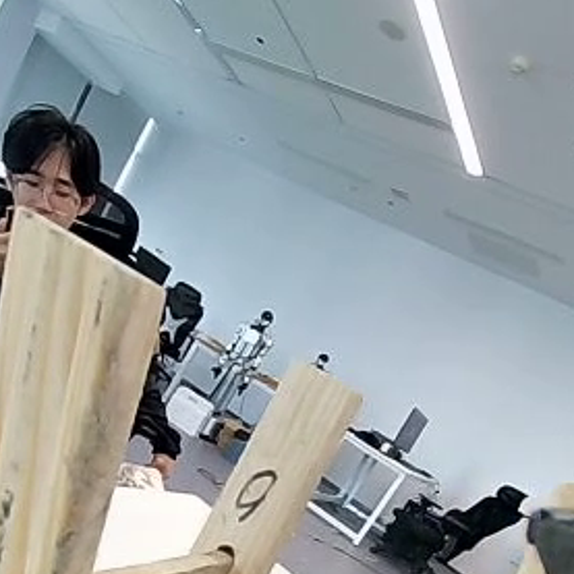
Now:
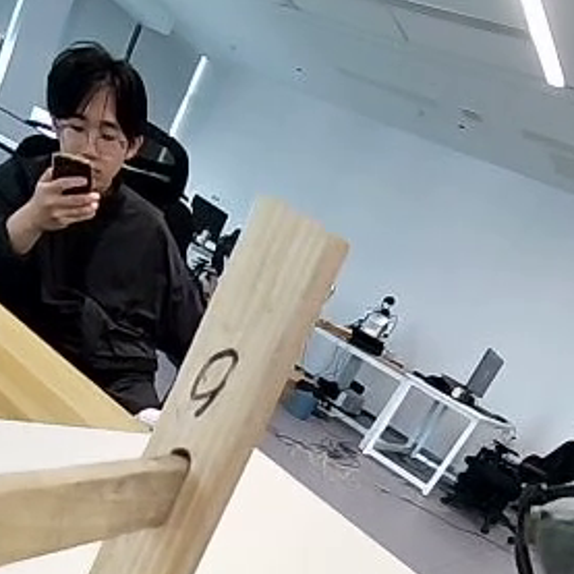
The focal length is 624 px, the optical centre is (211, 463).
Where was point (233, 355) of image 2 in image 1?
moved
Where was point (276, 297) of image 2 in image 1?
moved
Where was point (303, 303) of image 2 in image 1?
moved
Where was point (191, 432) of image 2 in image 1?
moved
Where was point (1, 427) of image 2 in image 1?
out of view
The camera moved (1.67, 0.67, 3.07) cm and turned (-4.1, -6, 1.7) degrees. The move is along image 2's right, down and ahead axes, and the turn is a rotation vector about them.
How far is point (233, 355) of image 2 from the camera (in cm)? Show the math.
In image 1: it moved, so can't triangulate
Depth ≈ 19.3 cm
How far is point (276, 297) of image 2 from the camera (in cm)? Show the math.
In image 1: it moved, so can't triangulate
Depth ≈ 18.3 cm
